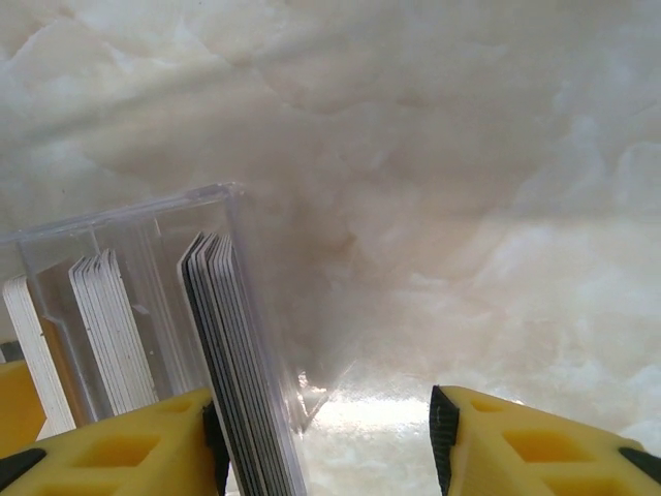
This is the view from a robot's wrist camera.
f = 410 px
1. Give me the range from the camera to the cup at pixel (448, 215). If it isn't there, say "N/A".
N/A
